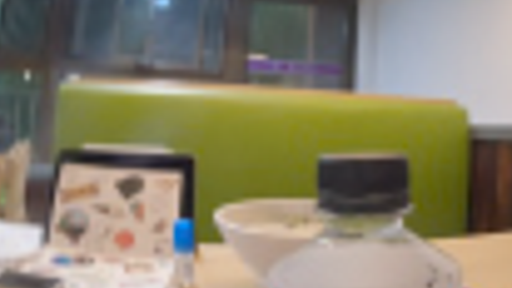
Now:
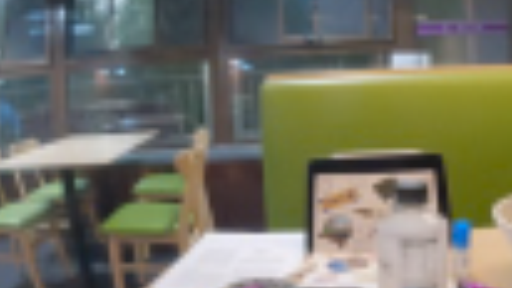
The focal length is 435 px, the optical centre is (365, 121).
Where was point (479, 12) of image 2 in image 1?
[318, 54]
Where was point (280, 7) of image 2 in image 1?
[117, 26]
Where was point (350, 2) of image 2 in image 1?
[185, 30]
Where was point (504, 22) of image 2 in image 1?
[337, 64]
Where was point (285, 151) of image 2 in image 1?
hidden
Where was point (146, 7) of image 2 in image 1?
out of view
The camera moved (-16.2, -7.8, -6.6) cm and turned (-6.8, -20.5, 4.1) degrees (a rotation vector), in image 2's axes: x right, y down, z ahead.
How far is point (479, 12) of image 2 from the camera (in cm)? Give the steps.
In image 1: (318, 54)
Lens distortion: too large to triangulate
Estimated depth ≈ 330.5 cm
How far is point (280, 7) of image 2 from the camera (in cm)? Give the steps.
In image 1: (117, 26)
Lens distortion: too large to triangulate
Estimated depth ≈ 312.3 cm
